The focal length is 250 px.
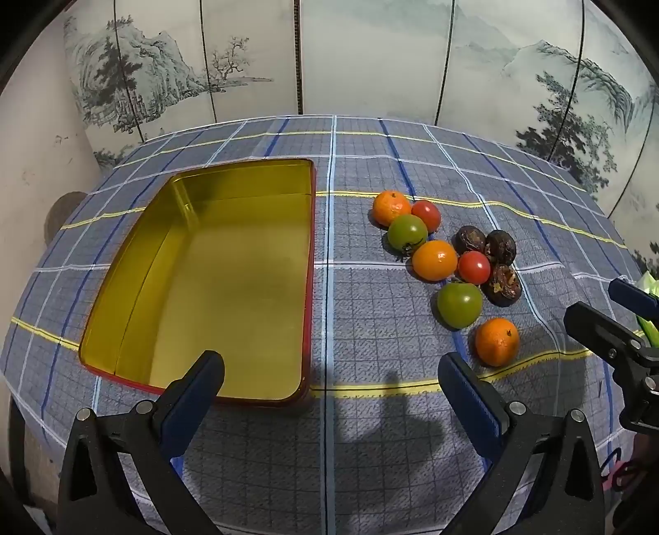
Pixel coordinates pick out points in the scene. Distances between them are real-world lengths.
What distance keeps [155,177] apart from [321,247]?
35.5cm

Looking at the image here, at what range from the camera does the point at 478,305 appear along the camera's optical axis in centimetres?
16.8

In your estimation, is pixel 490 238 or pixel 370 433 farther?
pixel 490 238

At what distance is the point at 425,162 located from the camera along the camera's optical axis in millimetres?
354

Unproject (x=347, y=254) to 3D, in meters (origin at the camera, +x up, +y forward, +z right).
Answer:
(0.021, 0.229, 0.016)

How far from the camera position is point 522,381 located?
13.8 cm

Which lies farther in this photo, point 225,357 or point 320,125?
point 320,125

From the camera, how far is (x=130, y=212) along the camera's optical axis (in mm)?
285

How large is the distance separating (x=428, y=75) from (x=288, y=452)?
0.991 metres

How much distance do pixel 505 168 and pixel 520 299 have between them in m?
0.340

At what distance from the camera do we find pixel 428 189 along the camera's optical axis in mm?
301

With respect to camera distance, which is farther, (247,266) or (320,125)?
(320,125)

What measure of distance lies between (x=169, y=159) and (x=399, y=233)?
0.463 metres

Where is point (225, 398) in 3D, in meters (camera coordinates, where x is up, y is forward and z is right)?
(-0.057, 0.103, -0.050)

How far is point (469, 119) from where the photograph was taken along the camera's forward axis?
67.9 cm

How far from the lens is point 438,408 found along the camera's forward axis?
14.5 cm

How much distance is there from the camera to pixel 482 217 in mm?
273
